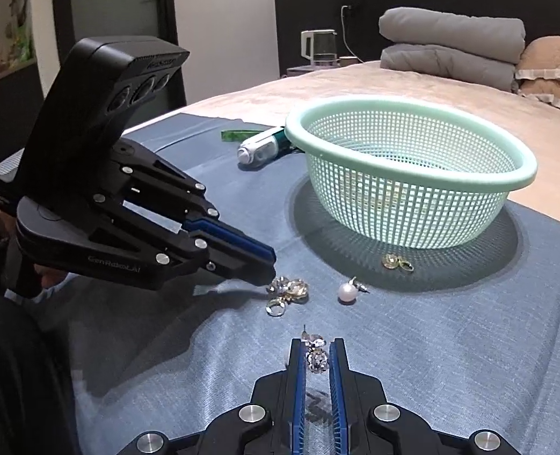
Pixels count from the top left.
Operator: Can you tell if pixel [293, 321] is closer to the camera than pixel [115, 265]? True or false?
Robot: false
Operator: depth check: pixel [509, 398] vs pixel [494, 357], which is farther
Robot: pixel [494, 357]
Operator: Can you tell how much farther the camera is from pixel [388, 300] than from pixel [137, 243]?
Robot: 0.050 m
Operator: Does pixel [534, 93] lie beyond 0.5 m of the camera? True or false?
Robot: true
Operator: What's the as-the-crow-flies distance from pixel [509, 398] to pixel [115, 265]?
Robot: 0.203 m
